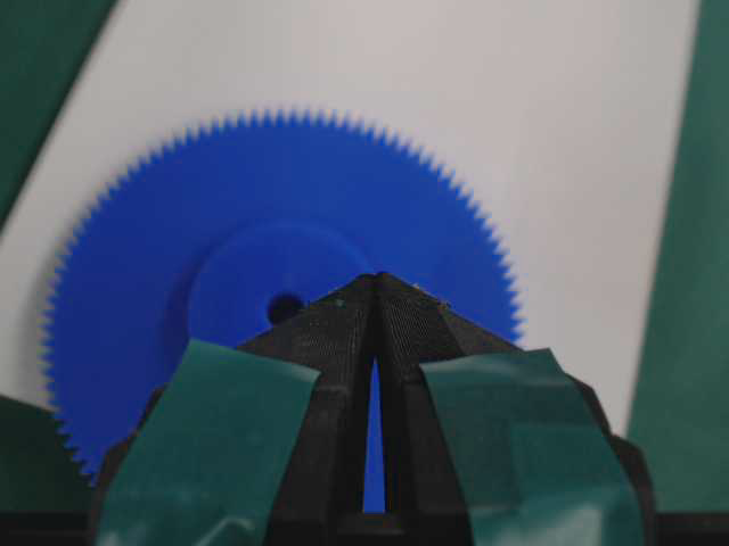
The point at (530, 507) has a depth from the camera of 0.067 m.
